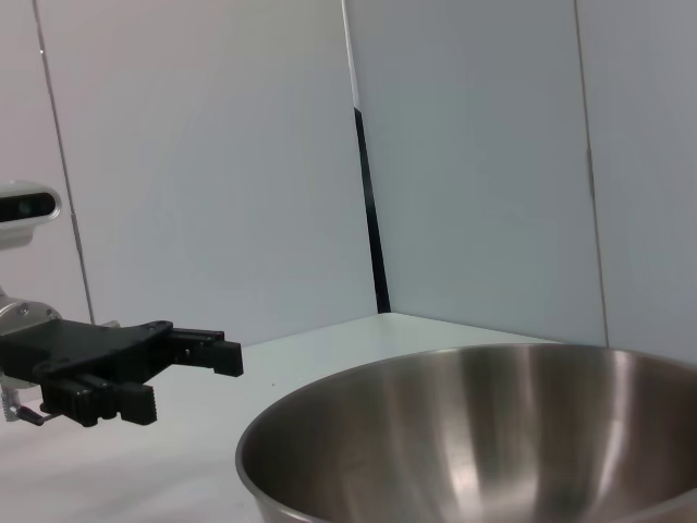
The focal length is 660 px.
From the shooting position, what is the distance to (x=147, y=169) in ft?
2.73

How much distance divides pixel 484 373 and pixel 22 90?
63.8cm

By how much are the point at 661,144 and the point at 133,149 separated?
594 mm

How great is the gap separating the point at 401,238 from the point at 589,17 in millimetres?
426

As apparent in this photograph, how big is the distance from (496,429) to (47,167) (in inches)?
24.68

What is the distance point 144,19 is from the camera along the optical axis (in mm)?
816

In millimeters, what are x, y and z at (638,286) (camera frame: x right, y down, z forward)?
(267, 22, 627)

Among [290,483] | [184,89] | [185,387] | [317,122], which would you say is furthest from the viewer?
[317,122]

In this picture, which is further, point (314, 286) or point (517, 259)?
point (314, 286)

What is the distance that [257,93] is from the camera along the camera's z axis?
2.937 feet

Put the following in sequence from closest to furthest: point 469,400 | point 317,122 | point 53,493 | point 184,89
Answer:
point 469,400
point 53,493
point 184,89
point 317,122

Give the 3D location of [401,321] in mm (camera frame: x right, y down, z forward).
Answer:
(65, 84, 940)

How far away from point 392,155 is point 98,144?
0.39 m

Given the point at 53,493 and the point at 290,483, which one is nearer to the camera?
the point at 290,483

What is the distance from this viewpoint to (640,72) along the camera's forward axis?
1.901 feet

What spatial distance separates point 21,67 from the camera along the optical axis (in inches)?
29.69

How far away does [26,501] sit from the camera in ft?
1.59

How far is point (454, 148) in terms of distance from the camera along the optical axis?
0.82 m

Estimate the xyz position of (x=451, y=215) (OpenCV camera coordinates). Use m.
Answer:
(0.123, -0.062, 0.848)

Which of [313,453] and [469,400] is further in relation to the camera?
[469,400]

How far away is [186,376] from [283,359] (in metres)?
0.12

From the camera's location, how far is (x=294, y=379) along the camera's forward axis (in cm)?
72.1

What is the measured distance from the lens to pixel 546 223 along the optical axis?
2.327 ft
